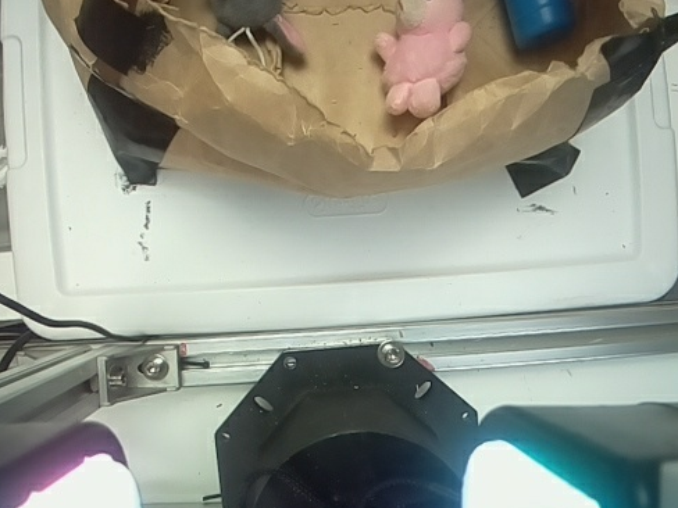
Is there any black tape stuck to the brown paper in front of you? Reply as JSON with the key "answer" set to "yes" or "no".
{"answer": "yes"}

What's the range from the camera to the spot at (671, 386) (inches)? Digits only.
12.0

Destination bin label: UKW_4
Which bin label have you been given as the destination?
The destination bin label is UKW_4.

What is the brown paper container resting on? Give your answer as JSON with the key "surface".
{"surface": "white plastic lid"}

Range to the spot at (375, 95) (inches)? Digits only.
11.7

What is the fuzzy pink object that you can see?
It is a small pink stuffed toy animal.

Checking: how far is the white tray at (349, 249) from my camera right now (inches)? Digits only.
11.6

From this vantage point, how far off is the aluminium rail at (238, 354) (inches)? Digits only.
11.4

